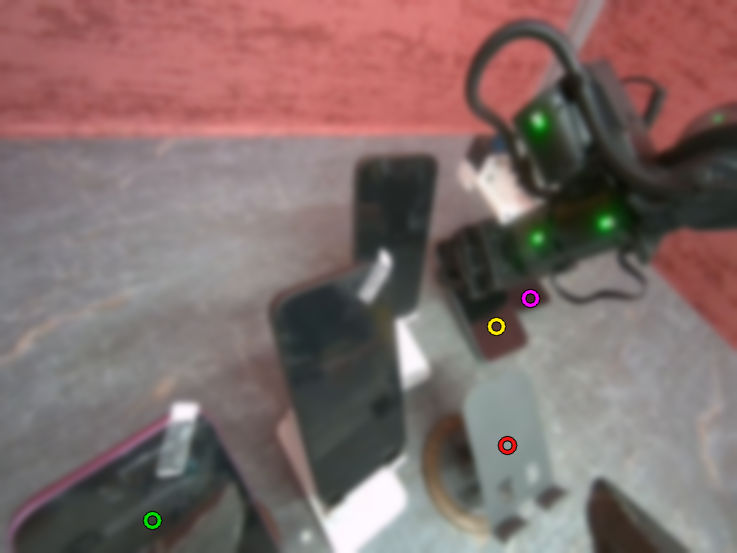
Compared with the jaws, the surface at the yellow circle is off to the right.
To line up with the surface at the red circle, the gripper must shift right.
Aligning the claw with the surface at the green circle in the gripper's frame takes 11.4 cm to the left and 6.1 cm down.
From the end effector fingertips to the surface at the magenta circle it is 40.7 cm.
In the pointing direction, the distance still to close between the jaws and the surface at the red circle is 12.2 cm.
